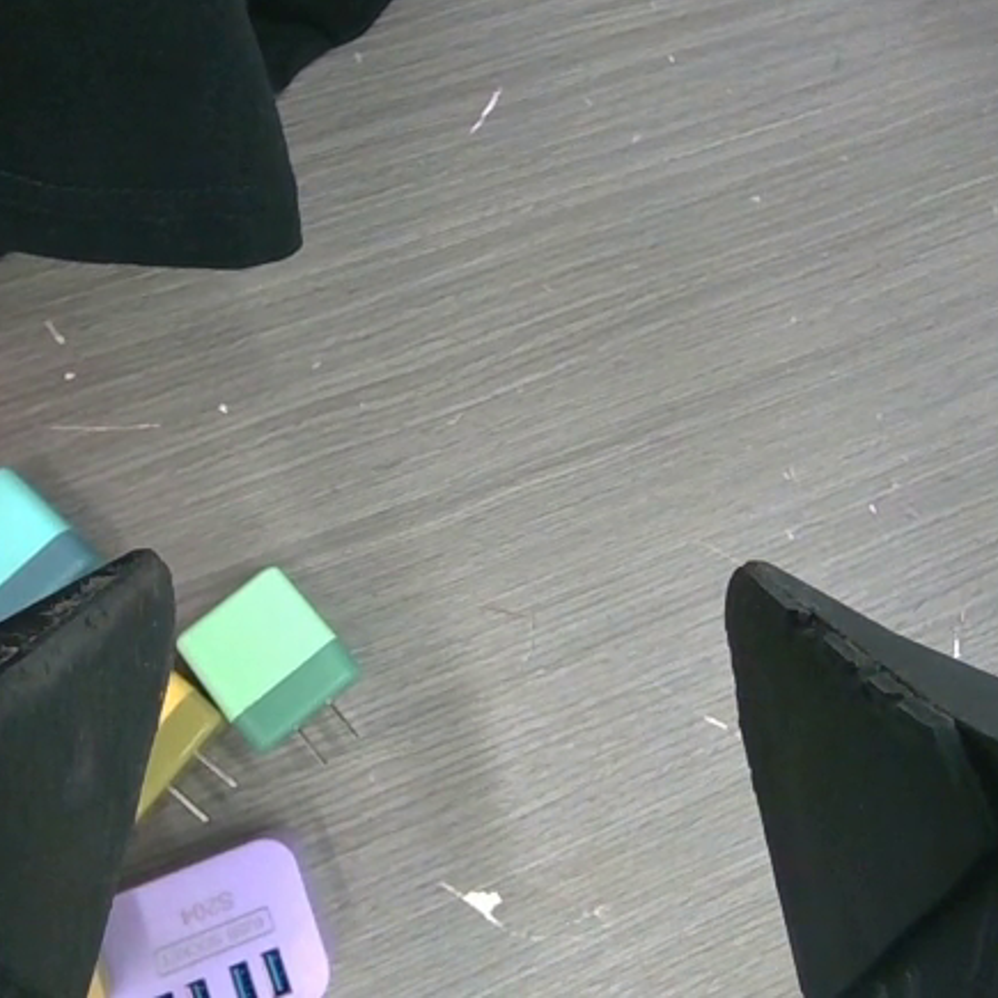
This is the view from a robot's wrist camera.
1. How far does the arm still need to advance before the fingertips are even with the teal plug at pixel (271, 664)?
Looks like 0.065 meters.
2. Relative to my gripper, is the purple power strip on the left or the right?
I'm going with left.
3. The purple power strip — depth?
Maybe 0.282 meters.
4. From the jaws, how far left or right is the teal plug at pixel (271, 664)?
That's 0.056 meters to the left.
